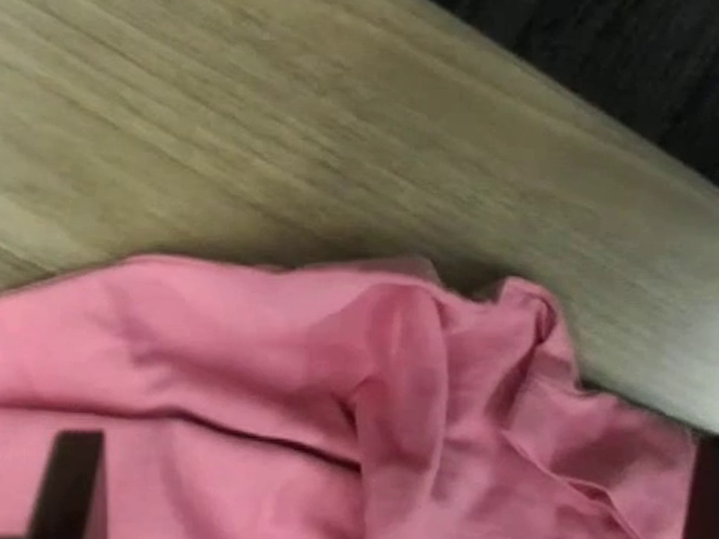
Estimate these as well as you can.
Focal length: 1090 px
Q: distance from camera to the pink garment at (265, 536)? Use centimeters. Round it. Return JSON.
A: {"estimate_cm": 32}
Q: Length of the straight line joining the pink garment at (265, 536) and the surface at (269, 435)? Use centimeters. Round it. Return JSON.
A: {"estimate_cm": 3}
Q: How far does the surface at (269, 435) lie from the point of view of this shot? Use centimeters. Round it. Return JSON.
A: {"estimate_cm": 31}
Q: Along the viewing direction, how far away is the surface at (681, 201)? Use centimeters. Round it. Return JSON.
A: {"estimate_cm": 35}
